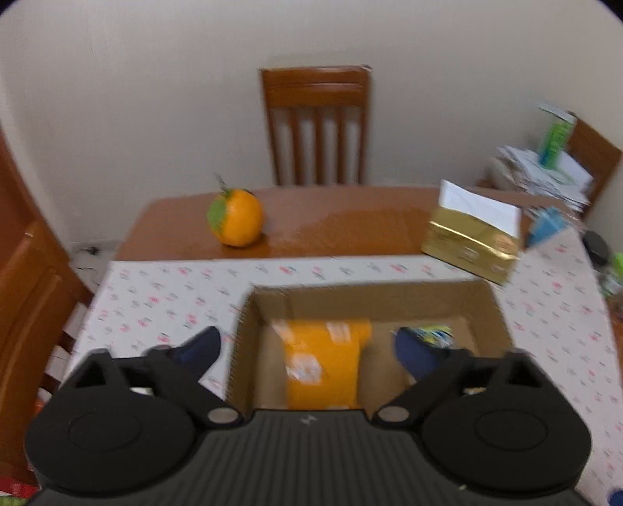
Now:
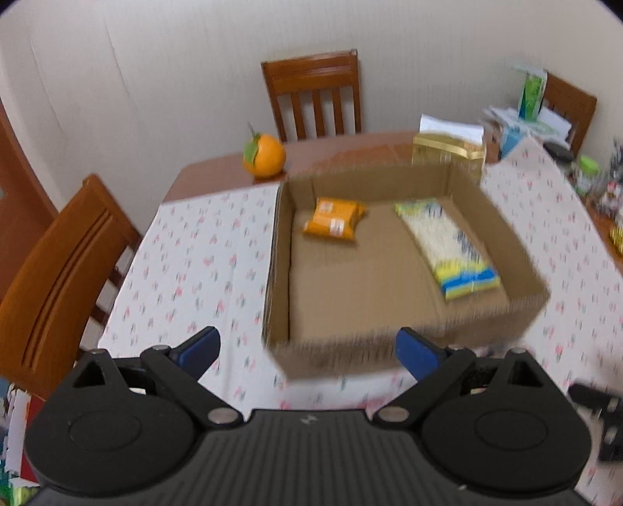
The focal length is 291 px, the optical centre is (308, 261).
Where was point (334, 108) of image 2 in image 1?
[337, 129]
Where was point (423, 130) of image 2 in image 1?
[444, 207]
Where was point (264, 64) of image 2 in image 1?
[262, 71]
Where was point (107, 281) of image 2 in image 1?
[56, 348]
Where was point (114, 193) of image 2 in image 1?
[94, 194]
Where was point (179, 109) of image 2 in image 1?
[165, 113]
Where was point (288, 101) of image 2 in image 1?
[285, 115]
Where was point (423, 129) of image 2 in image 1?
[444, 205]
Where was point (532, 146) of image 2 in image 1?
[569, 240]
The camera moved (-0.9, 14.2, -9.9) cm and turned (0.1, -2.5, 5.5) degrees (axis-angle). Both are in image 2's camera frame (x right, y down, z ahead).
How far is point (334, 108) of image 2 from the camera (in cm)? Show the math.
Same point in image 1: (337, 129)
Lens distortion: too large to triangulate
Estimated depth ≈ 108.0 cm
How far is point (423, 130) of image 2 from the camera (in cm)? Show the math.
Same point in image 1: (444, 207)
Lens distortion: too large to triangulate
Estimated depth ≈ 46.2 cm
